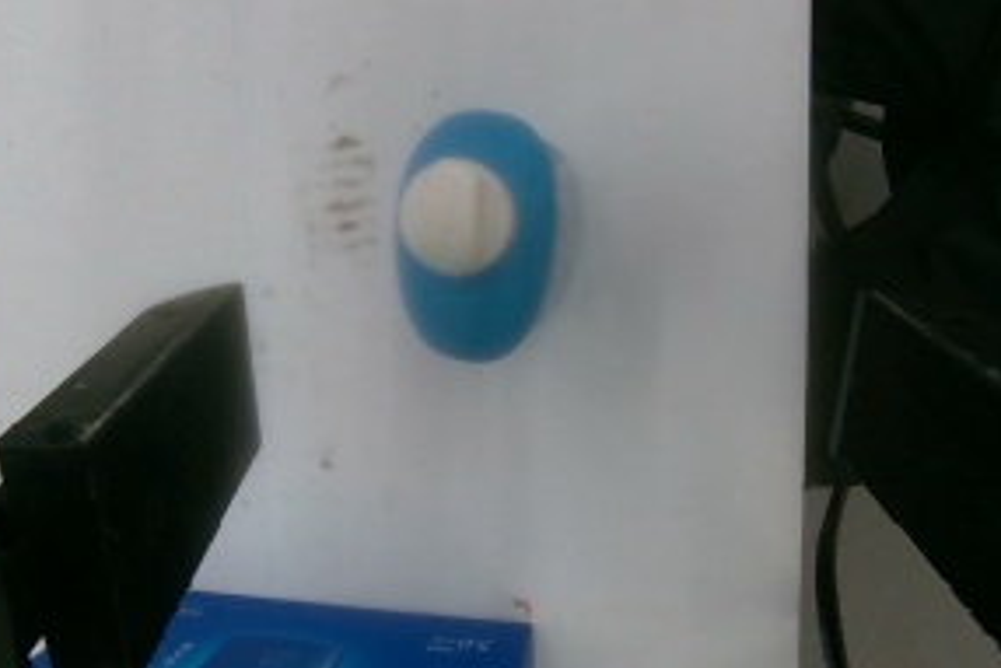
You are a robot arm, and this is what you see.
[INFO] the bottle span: 0.08 m
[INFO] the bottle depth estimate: 0.21 m
